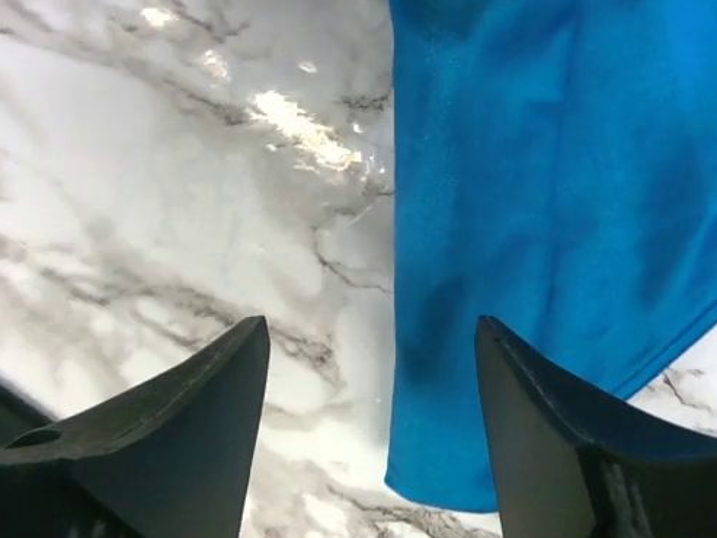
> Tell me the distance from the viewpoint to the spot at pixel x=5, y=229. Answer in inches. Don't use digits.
Nine inches.
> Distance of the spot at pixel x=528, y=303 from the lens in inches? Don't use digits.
Eight inches.
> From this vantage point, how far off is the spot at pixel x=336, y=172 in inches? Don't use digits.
Eight inches.
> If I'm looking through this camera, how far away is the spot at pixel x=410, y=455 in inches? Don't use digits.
Nine inches.
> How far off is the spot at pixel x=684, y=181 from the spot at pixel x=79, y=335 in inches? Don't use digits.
Nine inches.
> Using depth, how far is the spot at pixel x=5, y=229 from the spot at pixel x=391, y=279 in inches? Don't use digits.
Six inches.
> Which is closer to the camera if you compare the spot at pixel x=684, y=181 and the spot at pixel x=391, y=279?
The spot at pixel x=684, y=181.
